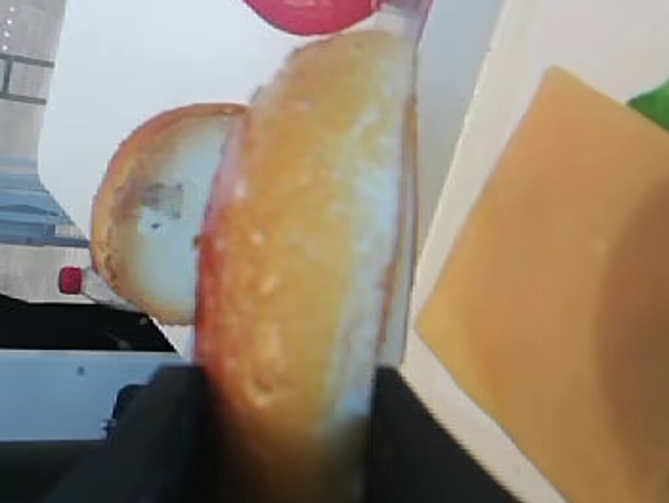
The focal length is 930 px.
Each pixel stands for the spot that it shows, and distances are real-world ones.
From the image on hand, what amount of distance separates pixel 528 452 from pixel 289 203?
0.15 m

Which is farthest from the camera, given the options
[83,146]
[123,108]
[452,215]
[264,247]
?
[83,146]

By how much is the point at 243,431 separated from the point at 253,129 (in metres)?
0.04

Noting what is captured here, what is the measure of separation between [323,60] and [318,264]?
30 mm

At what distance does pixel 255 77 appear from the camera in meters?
0.47

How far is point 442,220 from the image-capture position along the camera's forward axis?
34.0 centimetres

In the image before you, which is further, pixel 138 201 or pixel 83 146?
pixel 83 146

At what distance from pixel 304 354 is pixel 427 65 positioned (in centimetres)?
23.5

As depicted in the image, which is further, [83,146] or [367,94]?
[83,146]

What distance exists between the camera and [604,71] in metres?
0.29

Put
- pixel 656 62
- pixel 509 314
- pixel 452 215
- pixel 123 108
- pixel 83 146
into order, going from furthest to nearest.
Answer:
pixel 83 146
pixel 123 108
pixel 452 215
pixel 656 62
pixel 509 314

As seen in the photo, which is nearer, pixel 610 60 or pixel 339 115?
pixel 339 115

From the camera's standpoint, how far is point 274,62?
1.496ft

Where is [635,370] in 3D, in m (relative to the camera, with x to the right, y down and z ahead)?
(0.065, 0.026, 0.209)

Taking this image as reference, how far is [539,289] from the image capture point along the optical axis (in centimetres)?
23.1

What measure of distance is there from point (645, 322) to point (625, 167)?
1.37 inches

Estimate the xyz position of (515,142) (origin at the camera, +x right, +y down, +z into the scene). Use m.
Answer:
(0.046, -0.028, 0.240)

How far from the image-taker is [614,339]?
0.698ft

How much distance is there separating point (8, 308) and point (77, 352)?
0.23 meters

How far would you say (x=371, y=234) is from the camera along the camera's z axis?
0.341ft

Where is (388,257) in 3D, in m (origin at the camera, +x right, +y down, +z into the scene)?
(0.006, 0.001, 0.106)

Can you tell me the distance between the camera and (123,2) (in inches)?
24.40

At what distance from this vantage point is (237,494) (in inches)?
4.31
